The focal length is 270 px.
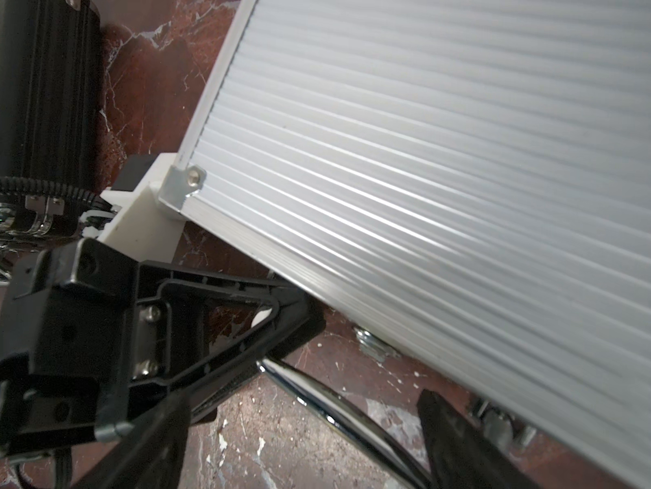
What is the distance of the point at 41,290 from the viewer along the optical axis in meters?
0.093

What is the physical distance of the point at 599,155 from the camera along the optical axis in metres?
0.081

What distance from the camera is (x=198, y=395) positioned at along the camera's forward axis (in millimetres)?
102

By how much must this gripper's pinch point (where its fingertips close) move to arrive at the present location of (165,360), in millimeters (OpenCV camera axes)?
(-59, -6, 14)

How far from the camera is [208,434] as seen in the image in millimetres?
172

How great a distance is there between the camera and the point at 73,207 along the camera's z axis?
0.670 feet

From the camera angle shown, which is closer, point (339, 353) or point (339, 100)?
point (339, 100)

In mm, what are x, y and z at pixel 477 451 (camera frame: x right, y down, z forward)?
(36, 46, 69)

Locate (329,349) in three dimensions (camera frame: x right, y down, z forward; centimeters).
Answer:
(0.1, 5.5, 15.5)

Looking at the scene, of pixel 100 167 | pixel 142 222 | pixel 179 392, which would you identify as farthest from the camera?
pixel 100 167

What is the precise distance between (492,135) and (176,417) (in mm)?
126

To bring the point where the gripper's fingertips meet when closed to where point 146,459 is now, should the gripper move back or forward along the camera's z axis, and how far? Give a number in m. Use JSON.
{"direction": "back", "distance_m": 0.029}

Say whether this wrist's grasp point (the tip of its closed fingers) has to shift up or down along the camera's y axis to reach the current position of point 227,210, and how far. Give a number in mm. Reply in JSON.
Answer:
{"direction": "up", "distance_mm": 64}

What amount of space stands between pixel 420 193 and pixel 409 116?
0.082ft

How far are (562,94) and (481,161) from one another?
0.082ft

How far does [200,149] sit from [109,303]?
7.3 cm

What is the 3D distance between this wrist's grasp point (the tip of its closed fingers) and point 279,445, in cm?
8.9

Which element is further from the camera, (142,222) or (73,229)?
(73,229)

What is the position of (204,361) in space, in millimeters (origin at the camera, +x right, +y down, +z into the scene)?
(-48, 43, 104)

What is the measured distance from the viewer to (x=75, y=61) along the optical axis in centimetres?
21.5

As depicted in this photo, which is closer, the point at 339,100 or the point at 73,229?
the point at 339,100

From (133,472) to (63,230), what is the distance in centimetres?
22.4

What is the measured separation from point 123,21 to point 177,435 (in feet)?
1.066

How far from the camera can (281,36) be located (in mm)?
113

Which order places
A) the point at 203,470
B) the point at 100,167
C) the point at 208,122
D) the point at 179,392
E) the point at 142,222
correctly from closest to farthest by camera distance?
the point at 179,392
the point at 208,122
the point at 142,222
the point at 203,470
the point at 100,167

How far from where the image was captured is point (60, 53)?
0.204m

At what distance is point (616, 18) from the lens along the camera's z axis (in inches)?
3.18
